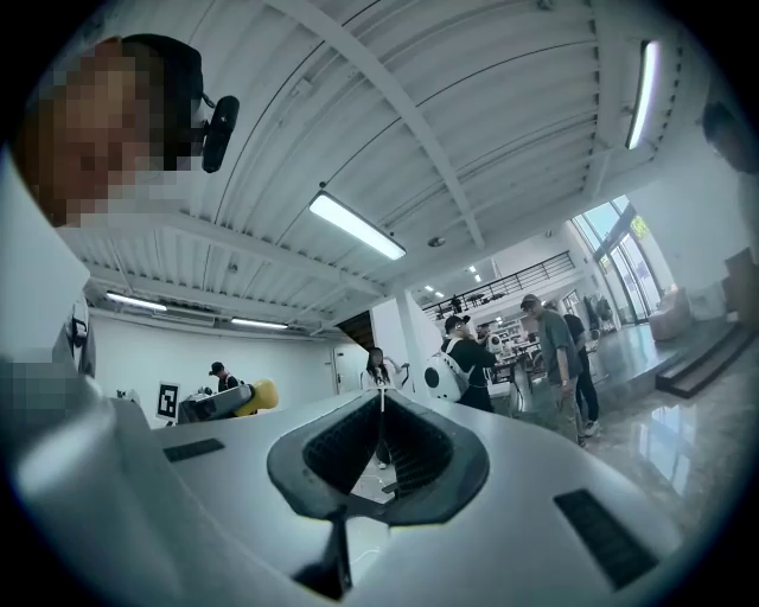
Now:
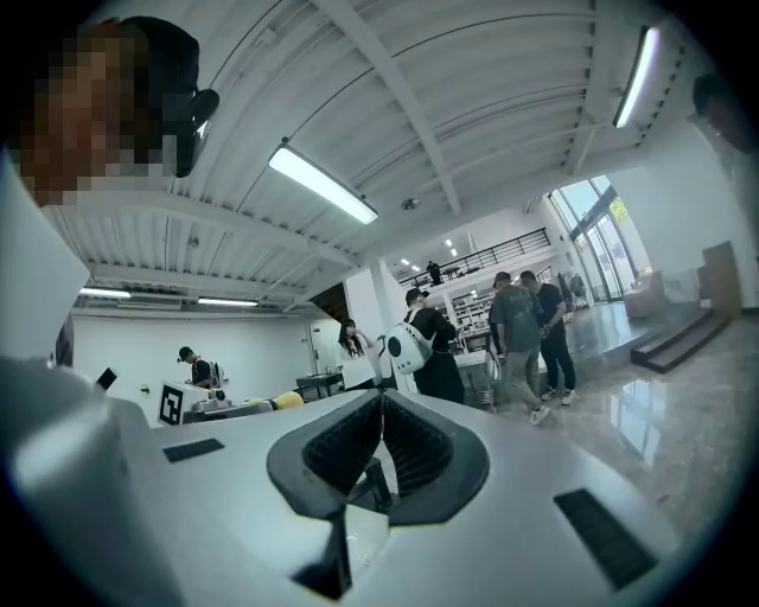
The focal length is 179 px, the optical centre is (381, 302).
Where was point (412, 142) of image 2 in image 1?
[436, 184]
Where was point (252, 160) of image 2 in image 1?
[291, 201]
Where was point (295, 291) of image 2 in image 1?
[324, 316]
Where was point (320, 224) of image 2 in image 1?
[351, 258]
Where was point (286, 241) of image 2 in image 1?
[319, 272]
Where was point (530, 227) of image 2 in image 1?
[554, 250]
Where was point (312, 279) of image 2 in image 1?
[340, 306]
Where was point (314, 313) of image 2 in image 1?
[340, 338]
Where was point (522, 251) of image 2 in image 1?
[546, 276]
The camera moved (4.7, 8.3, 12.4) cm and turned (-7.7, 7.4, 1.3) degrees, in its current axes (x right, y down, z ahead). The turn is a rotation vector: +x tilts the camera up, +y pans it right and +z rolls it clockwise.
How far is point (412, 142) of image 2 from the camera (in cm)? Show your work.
In image 1: (436, 184)
Lens distortion: too large to triangulate
Estimated depth: about 129.3 cm
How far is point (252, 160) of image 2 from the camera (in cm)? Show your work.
In image 1: (291, 201)
Lens distortion: too large to triangulate
Estimated depth: about 105.3 cm
